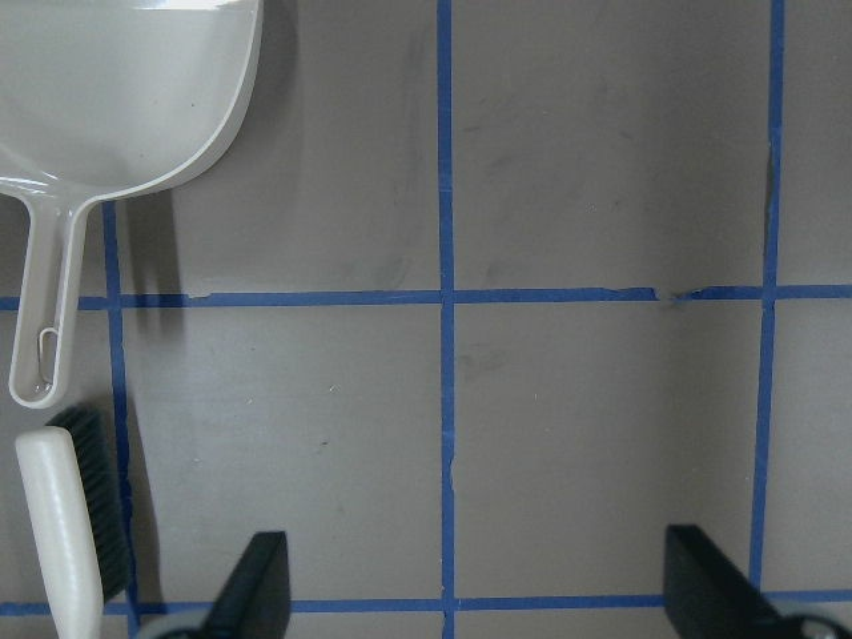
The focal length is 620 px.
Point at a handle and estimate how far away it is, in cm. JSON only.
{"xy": [57, 226], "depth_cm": 37.9}
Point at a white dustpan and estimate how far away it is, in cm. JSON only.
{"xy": [125, 93], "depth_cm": 43.4}
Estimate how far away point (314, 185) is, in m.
0.443
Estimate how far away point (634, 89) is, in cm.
43.6
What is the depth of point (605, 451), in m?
0.467
